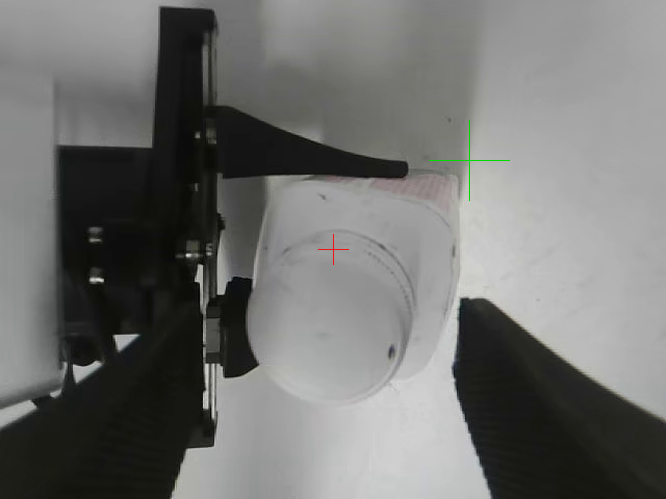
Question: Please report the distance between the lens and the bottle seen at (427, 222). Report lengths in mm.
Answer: 134 mm from the camera.

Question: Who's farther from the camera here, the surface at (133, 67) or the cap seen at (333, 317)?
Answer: The farther one is the surface at (133, 67).

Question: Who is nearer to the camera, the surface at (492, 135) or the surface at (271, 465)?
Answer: It looks like the surface at (492, 135) is nearer.

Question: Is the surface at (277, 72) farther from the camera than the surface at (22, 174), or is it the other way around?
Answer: The surface at (277, 72), by depth.

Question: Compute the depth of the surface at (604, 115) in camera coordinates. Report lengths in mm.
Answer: Roughly 204 mm from the viewpoint.

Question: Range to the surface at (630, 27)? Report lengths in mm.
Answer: 194 mm or so.

